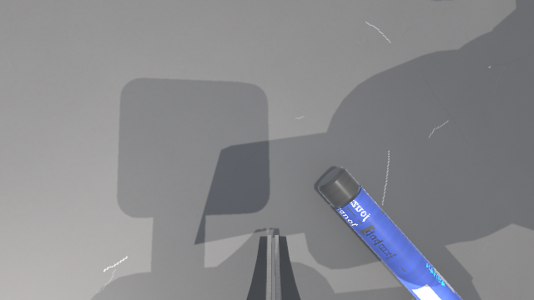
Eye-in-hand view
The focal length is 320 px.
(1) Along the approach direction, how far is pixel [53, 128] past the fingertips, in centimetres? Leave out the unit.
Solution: 1.0
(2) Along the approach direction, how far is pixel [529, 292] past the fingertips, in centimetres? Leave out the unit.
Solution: 1.4
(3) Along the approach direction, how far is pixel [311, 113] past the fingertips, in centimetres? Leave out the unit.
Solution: 2.8
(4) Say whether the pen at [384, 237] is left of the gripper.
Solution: No.
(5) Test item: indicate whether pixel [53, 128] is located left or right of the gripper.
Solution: left
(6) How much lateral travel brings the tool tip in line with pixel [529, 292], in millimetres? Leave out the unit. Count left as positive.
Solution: -94
